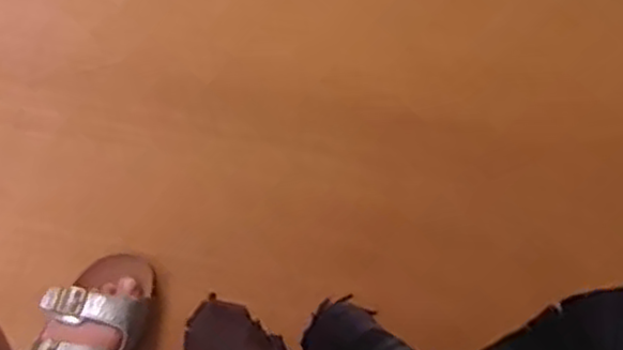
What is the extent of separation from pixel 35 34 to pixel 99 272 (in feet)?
1.141

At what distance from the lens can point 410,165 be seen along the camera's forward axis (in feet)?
3.455

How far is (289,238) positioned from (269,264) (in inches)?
1.77

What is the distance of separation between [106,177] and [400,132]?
40.7 centimetres

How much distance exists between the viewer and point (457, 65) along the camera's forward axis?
3.600 feet

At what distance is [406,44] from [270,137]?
23.9cm

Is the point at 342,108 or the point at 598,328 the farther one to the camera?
the point at 342,108

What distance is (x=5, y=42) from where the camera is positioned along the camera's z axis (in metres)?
0.988

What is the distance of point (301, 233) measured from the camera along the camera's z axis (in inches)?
40.05

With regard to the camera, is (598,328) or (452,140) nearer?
(598,328)

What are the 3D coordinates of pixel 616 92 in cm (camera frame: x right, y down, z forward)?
(40.6, -11.4, 108.5)

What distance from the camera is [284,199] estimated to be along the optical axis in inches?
40.69

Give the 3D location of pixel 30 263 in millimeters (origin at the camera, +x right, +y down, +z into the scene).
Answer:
(-351, 112, 928)

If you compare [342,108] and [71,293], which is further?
[342,108]

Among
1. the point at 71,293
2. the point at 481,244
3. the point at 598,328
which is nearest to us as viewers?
the point at 598,328

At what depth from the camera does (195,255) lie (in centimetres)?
99.5

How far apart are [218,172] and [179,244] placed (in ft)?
0.366

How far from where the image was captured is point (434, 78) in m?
1.093

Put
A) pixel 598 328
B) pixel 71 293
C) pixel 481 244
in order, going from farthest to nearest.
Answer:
1. pixel 481 244
2. pixel 71 293
3. pixel 598 328

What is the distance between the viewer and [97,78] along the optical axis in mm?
1022

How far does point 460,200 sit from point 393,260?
120 millimetres

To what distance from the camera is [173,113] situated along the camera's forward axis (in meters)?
1.040

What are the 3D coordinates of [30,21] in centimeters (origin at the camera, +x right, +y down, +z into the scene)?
(-38.9, -21.1, 100.2)
